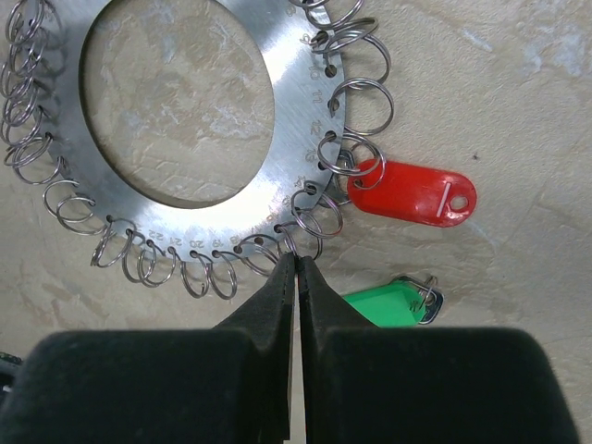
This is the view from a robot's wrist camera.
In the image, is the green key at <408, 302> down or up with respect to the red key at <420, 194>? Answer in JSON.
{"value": "down"}
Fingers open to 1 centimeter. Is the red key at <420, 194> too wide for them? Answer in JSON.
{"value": true}
